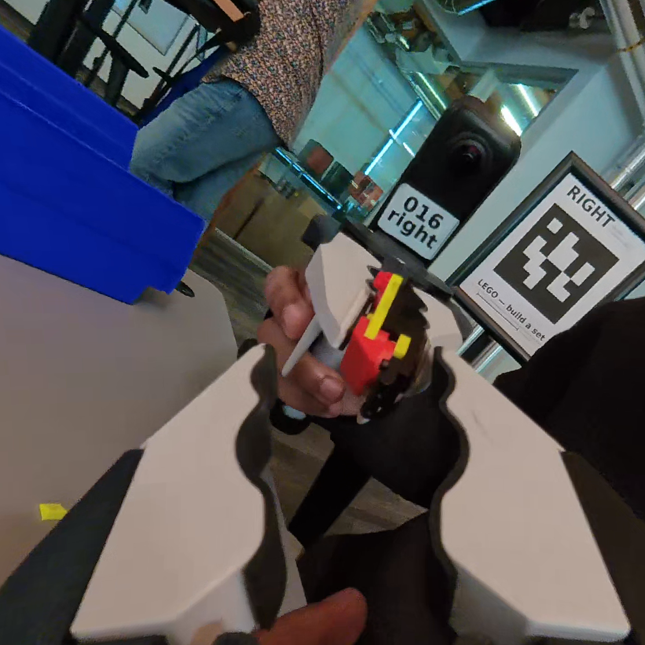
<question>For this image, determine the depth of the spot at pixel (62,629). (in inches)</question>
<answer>2.3 in</answer>
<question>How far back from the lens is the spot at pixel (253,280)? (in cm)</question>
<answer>395.5 cm</answer>
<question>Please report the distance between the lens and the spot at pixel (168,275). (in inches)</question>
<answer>16.7 in</answer>
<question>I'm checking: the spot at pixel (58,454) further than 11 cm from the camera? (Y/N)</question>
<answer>Y</answer>
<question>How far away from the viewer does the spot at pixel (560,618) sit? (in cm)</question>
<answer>5.5 cm</answer>
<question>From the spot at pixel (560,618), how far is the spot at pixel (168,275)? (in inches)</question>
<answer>16.1 in</answer>
